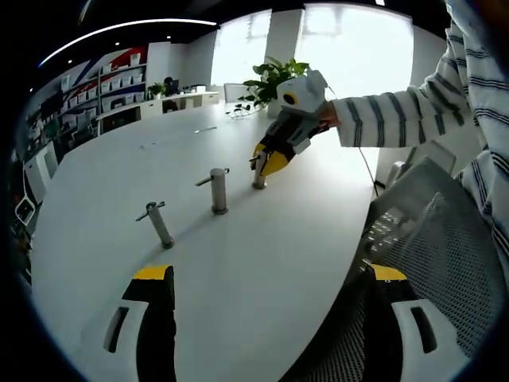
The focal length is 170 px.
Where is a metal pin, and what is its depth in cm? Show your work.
Location: (258, 183)
Opposite edges: (259, 189), (260, 151)
Span in the image = sqrt((260 - 259)^2 + (189 - 151)^2) = 38 px
Actual span ≈ 6.7 cm
Distance = focal length * actual span / span in the image = 170 * 6.7 / 38 = 30.0 cm
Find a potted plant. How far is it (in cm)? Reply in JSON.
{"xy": [262, 89], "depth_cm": 77.0}
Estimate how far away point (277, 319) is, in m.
0.134
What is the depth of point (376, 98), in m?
0.241
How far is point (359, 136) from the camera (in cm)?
28.4
